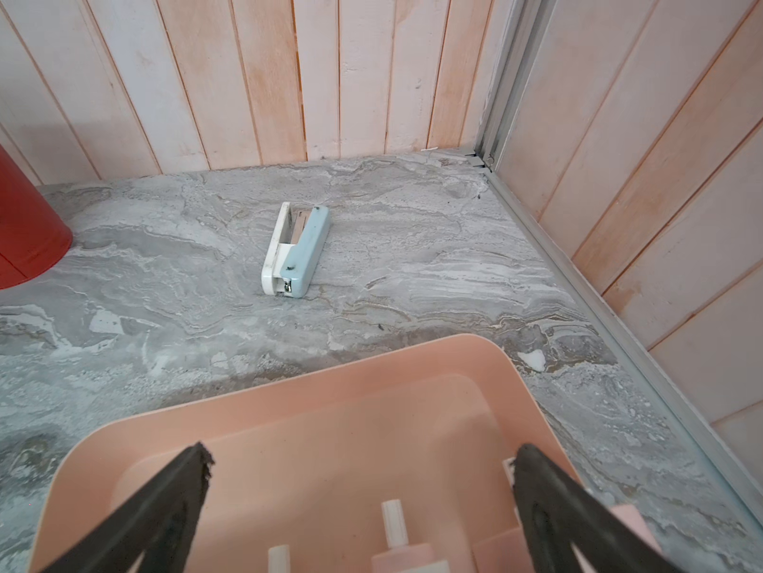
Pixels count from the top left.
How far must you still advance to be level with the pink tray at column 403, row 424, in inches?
3.8 in
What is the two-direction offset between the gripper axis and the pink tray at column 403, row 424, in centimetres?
2.8 cm right; 9.4 cm down
